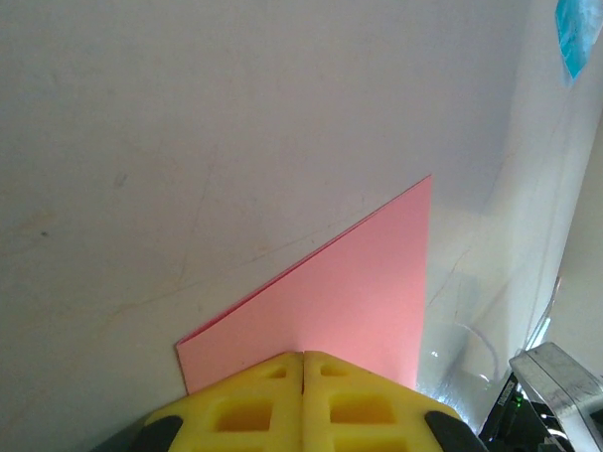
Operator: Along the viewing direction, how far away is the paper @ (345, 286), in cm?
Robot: Depth: 10.4 centimetres.
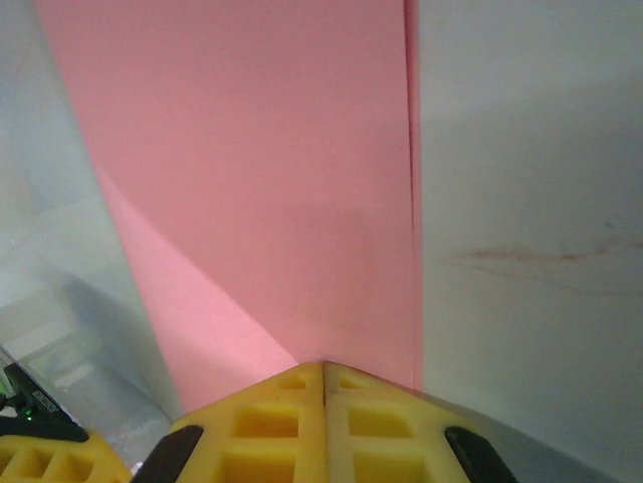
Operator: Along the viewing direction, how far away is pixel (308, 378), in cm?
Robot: Depth: 8.2 centimetres.
